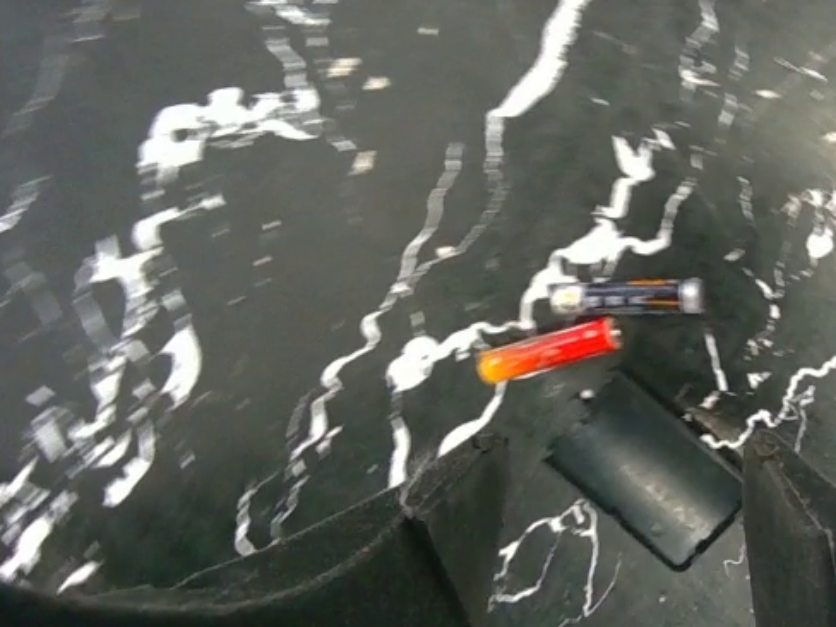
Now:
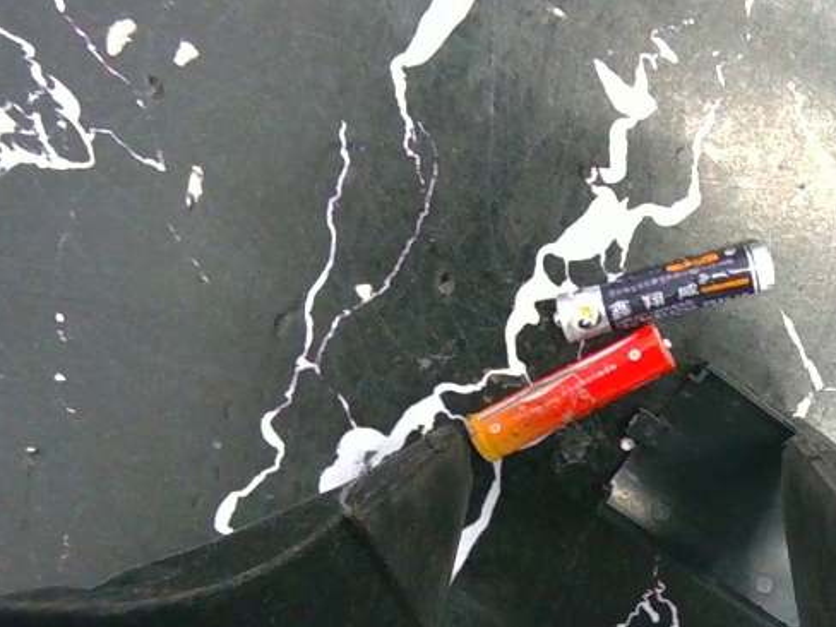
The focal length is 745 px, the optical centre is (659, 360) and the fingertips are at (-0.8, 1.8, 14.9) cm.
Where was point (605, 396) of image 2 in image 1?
[570, 357]
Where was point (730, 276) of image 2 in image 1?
[667, 297]
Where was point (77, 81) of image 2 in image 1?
[317, 87]
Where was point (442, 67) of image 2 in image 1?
[521, 122]
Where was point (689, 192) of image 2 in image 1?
[660, 236]
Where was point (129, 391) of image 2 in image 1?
[294, 280]
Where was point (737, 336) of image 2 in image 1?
[672, 340]
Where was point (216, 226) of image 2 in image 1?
[367, 191]
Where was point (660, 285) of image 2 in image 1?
[621, 292]
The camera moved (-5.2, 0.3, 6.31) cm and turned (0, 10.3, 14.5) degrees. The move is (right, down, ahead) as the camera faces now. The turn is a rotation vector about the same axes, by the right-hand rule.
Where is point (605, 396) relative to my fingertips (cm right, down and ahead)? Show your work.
Match in image 1: (570, 357)
Lens distortion: small
Without the rotation = (570, 357) rotated by (0, -10.3, -14.5) degrees = (433, 397)
Shift in x = 433 - 605 = -172 px
Pixels from centre = 433 - 659 = -226 px
Depth = (focal length × move right - pixels from centre × move ahead) / shift = (745 × (-5.2) - (-226) × 6.31) / (-172) = (-3874 - (-1426.06)) / (-172) = -2447.94 / (-172) = 14.2 cm
Right of the camera = (x - centre x) × depth / focal length = (605 - 659) × 14.2 / 745 = -1.0 cm
Down from the camera = (y - centre y) × depth / focal length = (396 - 360) × 14.2 / 745 = 0.7 cm
Offset = (right, down, depth) - fingertips = (-1.0, 0.7, 14.2) - (-0.8, 1.8, 14.9) = (-0.2, -1.1, -0.7) cm
Between the fingers? maybe
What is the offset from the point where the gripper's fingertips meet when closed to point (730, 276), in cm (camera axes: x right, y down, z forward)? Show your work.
Match in image 1: (667, 297)
Lens distortion: small
Without the rotation = (667, 297) rotated by (0, -10.3, -14.5) degrees = (517, 313)
Shift in x = 517 - 730 = -213 px
Pixels from centre = 517 - 659 = -142 px
Depth = (focal length × move right - pixels from centre × move ahead) / shift = (745 × (-5.2) - (-142) × 6.31) / (-213) = (-3874 - (-896.02)) / (-213) = -2977.98 / (-213) = 14.0 cm
Right of the camera = (x - centre x) × depth / focal length = (730 - 659) × 14.0 / 745 = 1.3 cm
Down from the camera = (y - centre y) × depth / focal length = (276 - 360) × 14.0 / 745 = -1.6 cm
Offset = (right, down, depth) - fingertips = (1.3, -1.6, 14.0) - (-0.8, 1.8, 14.9) = (2.1, -3.4, -0.9) cm
Between the fingers? no
